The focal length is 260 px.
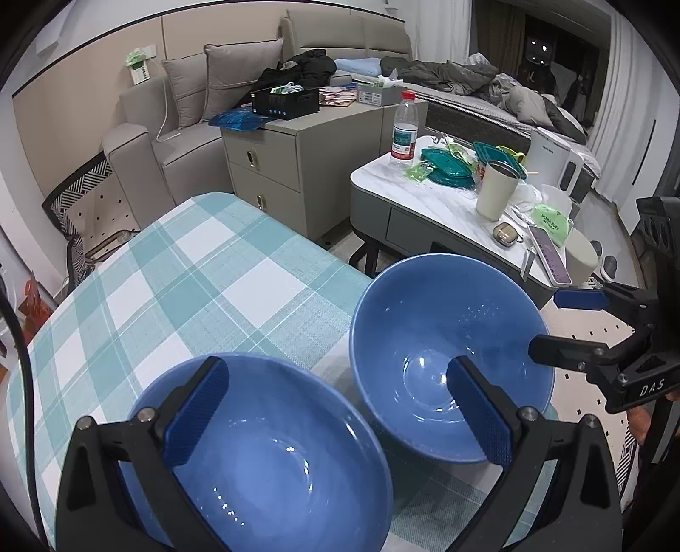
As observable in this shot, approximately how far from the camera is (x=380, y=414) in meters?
0.137

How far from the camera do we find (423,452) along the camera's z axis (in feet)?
0.389

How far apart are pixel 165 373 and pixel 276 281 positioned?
185 millimetres

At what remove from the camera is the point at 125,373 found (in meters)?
0.217

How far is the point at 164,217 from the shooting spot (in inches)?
15.53

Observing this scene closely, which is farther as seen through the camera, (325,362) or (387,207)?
(387,207)

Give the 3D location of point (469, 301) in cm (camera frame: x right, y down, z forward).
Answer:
(12.3, 1.8, 22.1)

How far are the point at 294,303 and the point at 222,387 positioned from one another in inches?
7.37

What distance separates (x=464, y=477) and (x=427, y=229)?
49.7 centimetres

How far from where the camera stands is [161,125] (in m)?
1.031

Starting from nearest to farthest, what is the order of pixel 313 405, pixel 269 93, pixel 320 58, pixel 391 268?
pixel 313 405 < pixel 391 268 < pixel 269 93 < pixel 320 58

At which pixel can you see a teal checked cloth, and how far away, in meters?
[191,276], 0.309 meters

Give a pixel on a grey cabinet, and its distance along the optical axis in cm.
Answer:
[293,170], 62.8 cm

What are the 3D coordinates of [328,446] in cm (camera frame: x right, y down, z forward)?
(-0.7, 11.2, 15.2)

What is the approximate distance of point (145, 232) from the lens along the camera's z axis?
37.0 centimetres

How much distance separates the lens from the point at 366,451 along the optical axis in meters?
0.125

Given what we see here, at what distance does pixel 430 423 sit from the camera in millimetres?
177

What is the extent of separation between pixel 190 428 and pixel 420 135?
1.228 meters

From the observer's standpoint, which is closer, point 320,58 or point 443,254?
point 443,254
